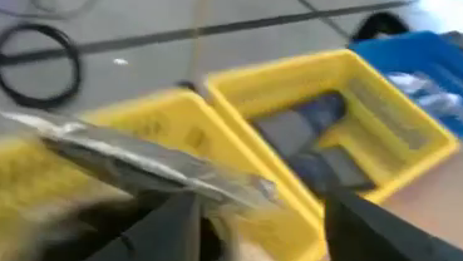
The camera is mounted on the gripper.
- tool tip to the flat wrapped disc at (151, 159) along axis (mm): 71
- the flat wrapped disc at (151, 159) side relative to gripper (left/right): left
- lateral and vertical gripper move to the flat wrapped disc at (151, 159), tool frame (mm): left 42 and down 20
